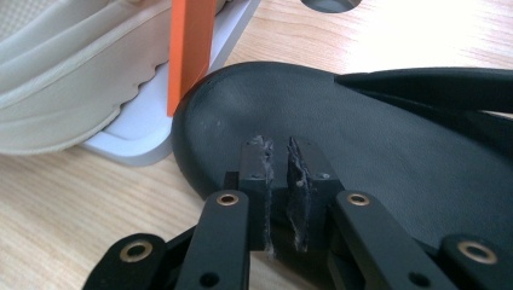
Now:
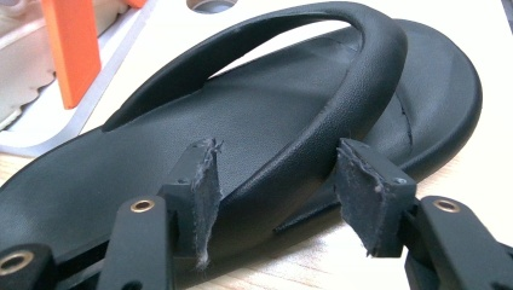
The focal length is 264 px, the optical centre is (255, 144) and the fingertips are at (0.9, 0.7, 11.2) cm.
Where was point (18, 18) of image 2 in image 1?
[136, 4]
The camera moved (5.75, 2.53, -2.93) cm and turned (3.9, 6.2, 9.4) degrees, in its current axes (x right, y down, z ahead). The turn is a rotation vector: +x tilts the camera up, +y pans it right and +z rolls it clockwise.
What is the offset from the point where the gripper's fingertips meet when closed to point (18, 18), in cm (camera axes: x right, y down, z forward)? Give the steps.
Match in image 1: (136, 4)
Lens distortion: small
Without the rotation = (136, 4) rotated by (-3.9, -6.2, -9.4) degrees = (83, 42)
Shift in x = 83 - 18 = 65 px
Pixels from centre = 83 - 255 = -172 px
Depth = (focal length · move right - pixels from centre · move ahead) / shift = (264 · 5.75 - (-172) · (-2.93)) / 65 = (1518 - 503.96) / 65 = 1014.04 / 65 = 15.6 cm
Right of the camera = (x - centre x) · depth / focal length = (18 - 255) · 15.6 / 264 = -14.0 cm
Down from the camera = (y - centre y) · depth / focal length = (18 - 144) · 15.6 / 264 = -7.4 cm
Offset = (right, down, depth) - fingertips = (-14.0, -7.4, 15.6) - (0.9, 0.7, 11.2) = (-14.9, -8.1, 4.4) cm
Between the fingers? no
